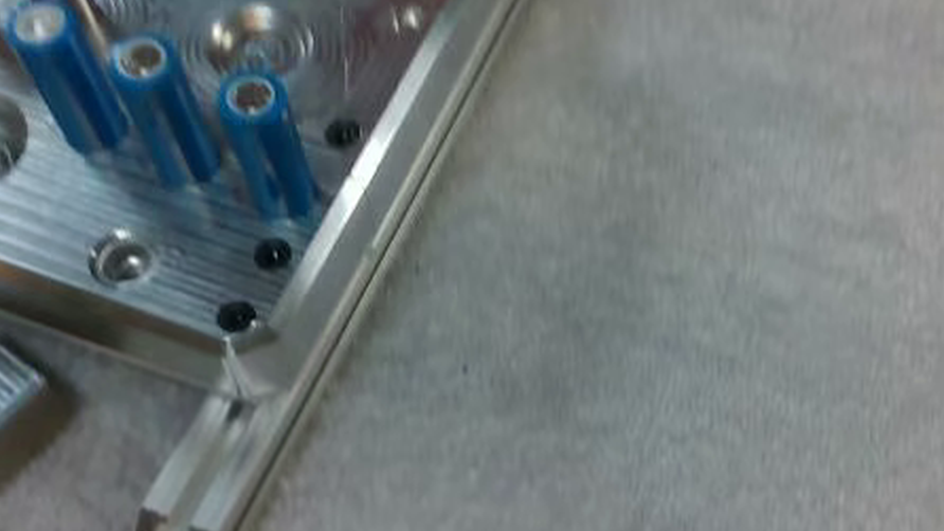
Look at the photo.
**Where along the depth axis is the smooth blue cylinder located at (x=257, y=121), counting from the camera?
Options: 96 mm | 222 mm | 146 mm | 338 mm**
338 mm

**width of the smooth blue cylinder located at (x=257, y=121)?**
18 mm

